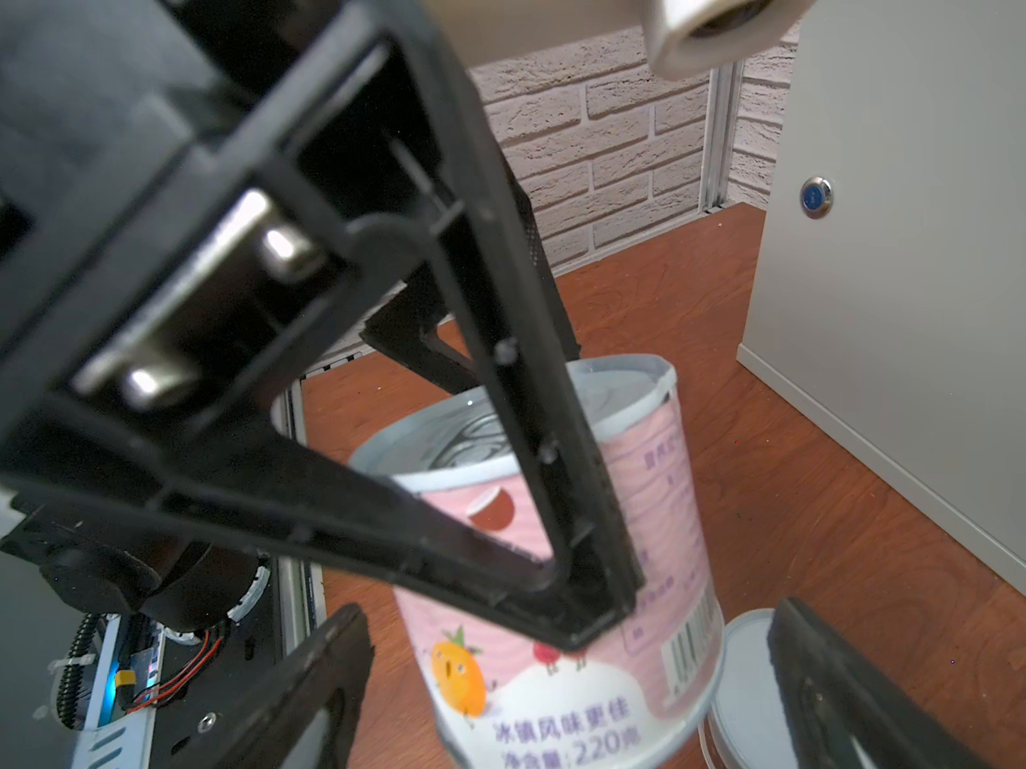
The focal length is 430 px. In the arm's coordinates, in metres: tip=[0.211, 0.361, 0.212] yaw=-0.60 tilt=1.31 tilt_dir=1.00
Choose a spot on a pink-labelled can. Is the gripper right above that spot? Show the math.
Pink-labelled can: pixel (604, 709)
Where the gripper would land: (563, 624)
Gap right in the picture: about 0.009 m
Gap up in the picture: about -0.017 m
Picture right, in the arm's axes = (cos(yaw), sin(yaw)) = (cos(-0.60), sin(-0.60)) = (0.825, -0.565)
Picture up, in the arm's axes = (-sin(yaw), cos(yaw)) = (0.565, 0.825)
Move = gap right * picture right + gap up * picture up = 0.009 * (0.825, -0.565) + (-0.017) * (0.565, 0.825) = (-0.002, -0.019) m
Target = tip + move = (0.211, 0.361) + (-0.002, -0.019) = (0.209, 0.342) m
Length of the move = sqrt((-0.002)^2 + (-0.019)^2) = 0.019 m
Lined up (within 0.02 m)? 0.019 < 0.02, so yes
